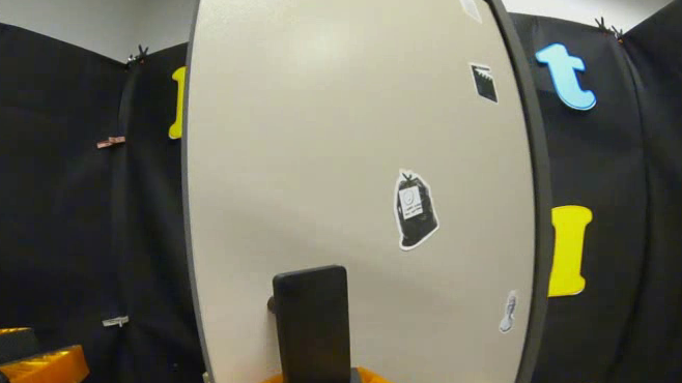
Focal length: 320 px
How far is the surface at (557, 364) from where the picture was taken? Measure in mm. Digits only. 485
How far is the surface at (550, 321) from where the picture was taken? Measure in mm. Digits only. 508
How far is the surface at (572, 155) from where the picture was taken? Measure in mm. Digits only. 508
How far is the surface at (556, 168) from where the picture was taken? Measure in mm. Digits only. 521
